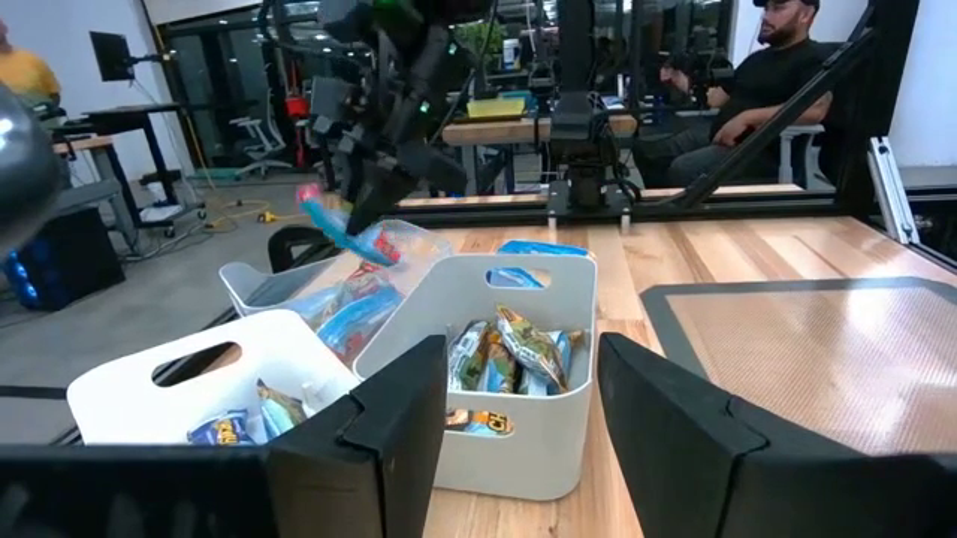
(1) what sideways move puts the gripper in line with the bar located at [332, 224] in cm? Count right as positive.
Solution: -15.2
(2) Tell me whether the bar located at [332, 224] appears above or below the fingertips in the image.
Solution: above
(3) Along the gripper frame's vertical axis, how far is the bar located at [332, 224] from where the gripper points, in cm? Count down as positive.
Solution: 5.6
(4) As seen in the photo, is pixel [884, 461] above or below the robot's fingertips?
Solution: below
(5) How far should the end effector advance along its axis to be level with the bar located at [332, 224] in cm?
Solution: 34.7
